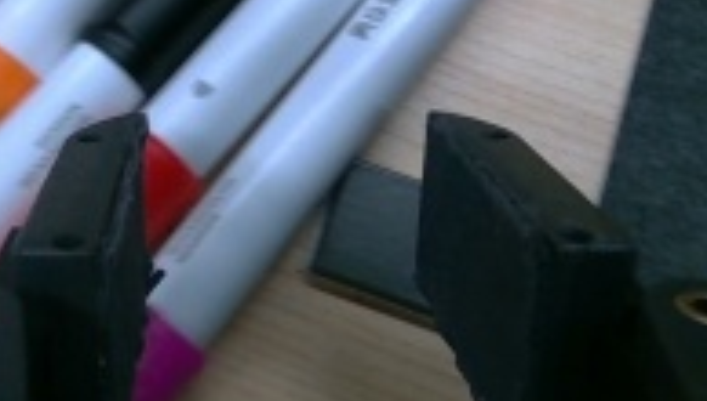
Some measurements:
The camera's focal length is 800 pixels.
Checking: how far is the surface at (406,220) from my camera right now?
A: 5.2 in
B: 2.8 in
A: 5.2 in
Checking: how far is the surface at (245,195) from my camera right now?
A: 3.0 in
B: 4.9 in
B: 4.9 in
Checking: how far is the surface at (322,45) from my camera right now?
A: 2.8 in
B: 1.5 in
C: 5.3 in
C: 5.3 in
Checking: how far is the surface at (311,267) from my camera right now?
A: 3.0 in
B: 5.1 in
B: 5.1 in
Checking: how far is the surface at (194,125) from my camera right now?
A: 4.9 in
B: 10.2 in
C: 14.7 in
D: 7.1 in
A: 4.9 in
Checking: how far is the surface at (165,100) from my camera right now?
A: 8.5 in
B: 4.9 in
B: 4.9 in
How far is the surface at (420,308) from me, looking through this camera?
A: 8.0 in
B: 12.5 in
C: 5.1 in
C: 5.1 in
